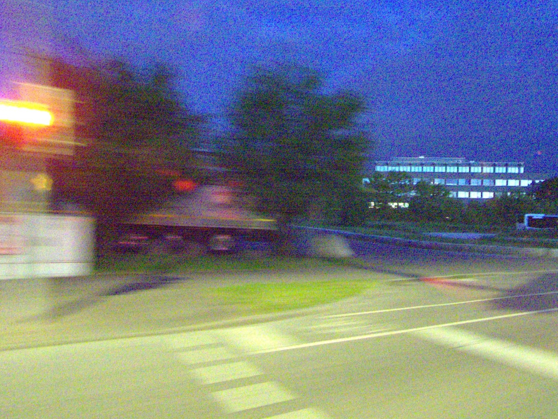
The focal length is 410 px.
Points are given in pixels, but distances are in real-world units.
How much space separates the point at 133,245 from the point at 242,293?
8.78 m

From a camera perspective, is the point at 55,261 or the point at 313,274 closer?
the point at 55,261

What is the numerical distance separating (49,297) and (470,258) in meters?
16.0

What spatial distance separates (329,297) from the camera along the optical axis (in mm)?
8669

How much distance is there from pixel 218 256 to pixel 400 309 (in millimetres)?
9054

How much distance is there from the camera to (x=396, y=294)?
9.74 metres

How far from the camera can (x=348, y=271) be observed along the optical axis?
503 inches

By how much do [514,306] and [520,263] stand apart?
9.36m

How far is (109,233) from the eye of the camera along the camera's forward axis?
13.5 m

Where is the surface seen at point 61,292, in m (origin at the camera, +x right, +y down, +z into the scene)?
(-4.60, 1.71, 8.98)

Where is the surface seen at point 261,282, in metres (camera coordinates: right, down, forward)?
(-0.45, 1.80, 10.53)

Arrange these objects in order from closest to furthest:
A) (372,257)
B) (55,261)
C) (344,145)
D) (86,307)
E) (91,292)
1. (86,307)
2. (91,292)
3. (55,261)
4. (344,145)
5. (372,257)

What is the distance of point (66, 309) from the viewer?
7.70 m

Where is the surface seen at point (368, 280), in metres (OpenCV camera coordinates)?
(2.50, 1.90, 11.16)

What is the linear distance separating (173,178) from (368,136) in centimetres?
673

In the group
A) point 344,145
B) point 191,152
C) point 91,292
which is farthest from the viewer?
point 344,145

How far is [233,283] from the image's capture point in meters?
10.4

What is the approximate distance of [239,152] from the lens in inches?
485

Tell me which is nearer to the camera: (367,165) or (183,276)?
(183,276)

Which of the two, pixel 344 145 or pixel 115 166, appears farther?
pixel 344 145

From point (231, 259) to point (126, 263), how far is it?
371cm

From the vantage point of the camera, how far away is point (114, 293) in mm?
8935

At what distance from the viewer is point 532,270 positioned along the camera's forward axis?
14.3m
